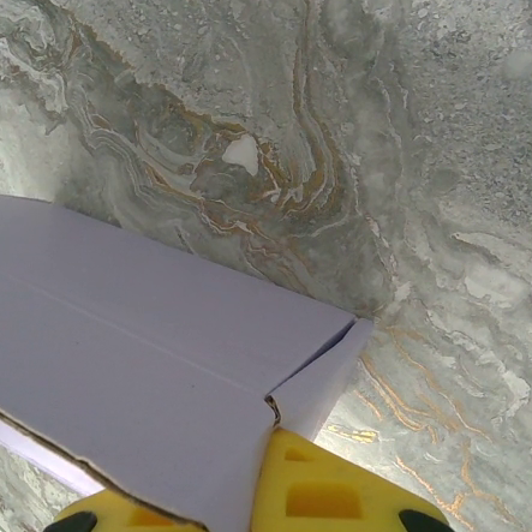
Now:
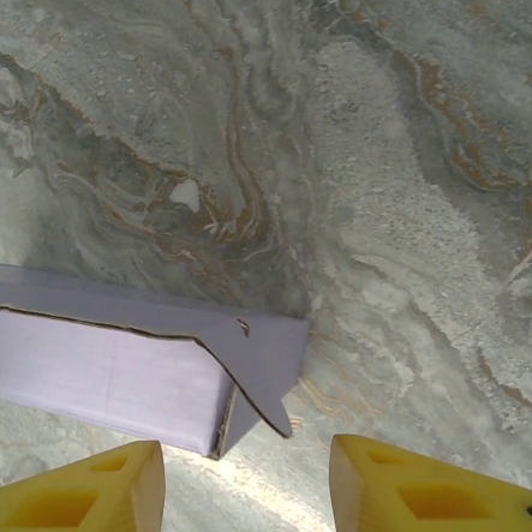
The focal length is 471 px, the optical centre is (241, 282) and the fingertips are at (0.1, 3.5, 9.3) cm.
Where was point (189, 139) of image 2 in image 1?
[247, 85]
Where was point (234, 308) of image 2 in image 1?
[299, 294]
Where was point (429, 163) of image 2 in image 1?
out of view
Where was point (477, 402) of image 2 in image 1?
out of view
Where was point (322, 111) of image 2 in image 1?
[420, 43]
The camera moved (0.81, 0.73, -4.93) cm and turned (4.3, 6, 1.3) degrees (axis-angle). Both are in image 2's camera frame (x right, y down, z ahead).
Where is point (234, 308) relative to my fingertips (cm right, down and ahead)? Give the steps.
Same point in image 1: (299, 294)
Lens distortion: small
With the camera's turn undone = (299, 294) rotated by (-4.3, -6, -1.3) degrees = (250, 329)
Shift in y = 329 - 308 = 21 px
Pixels from centre = 329 - 282 = 47 px
Depth = (focal length · move down - pixels from centre · move ahead) / shift = (471 · 0.73 - 47 · (-4.93)) / 21 = (343.83 - (-231.71)) / 21 = 575.54 / 21 = 27.4 cm
Right of the camera = (x - centre x) · depth / focal length = (234 - 241) · 27.4 / 471 = -0.4 cm
Down from the camera = (y - centre y) · depth / focal length = (308 - 282) · 27.4 / 471 = 1.5 cm
Offset = (right, down, depth) - fingertips = (-0.4, 1.5, 27.4) - (0.1, 3.5, 9.3) = (-0.5, -2.0, 18.1) cm
Between the fingers? no
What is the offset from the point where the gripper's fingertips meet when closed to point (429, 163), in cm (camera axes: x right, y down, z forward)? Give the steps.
Same point in image 1: out of view, so can't triangulate
Depth by eye ≈ 25.4 cm
Right of the camera = (x - centre x) · depth / focal length = (429 - 241) · 25.4 / 471 = 10.1 cm
Down from the camera = (y - centre y) · depth / focal length = (163 - 282) · 25.4 / 471 = -6.4 cm
Offset = (right, down, depth) - fingertips = (10.1, -6.4, 25.4) - (0.1, 3.5, 9.3) = (10.0, -9.9, 16.1) cm
Between the fingers? no
